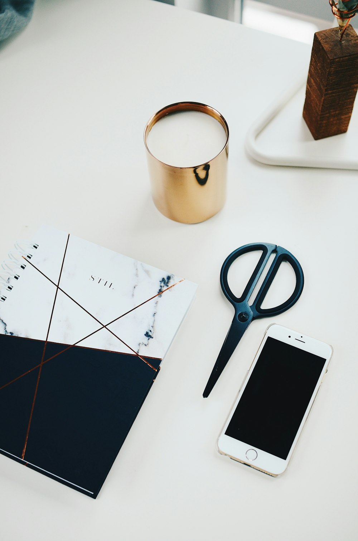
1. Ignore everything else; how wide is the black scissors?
~6.4 centimetres.
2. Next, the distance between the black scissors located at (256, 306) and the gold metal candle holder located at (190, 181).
~13.2 centimetres.
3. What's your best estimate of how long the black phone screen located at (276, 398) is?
~10.2 centimetres.
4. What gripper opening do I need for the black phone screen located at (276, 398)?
~5.7 centimetres.
